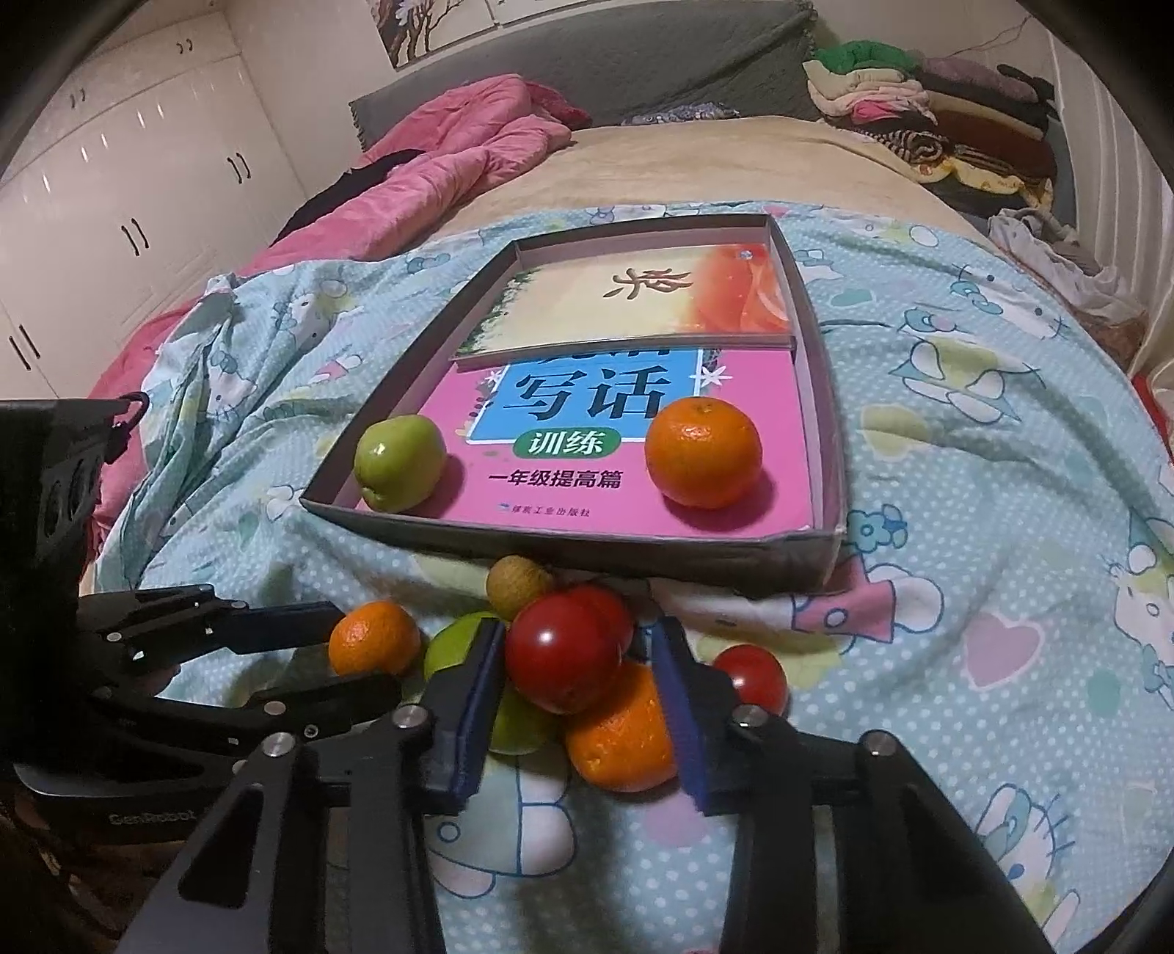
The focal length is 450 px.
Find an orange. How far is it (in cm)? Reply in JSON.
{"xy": [703, 448], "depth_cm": 14.0}
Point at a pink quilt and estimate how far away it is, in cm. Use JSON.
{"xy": [483, 133], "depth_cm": 104.1}
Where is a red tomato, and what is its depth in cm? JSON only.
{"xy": [760, 680], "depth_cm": 11.3}
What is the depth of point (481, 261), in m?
0.40
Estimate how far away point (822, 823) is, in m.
0.09
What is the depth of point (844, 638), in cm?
12.2
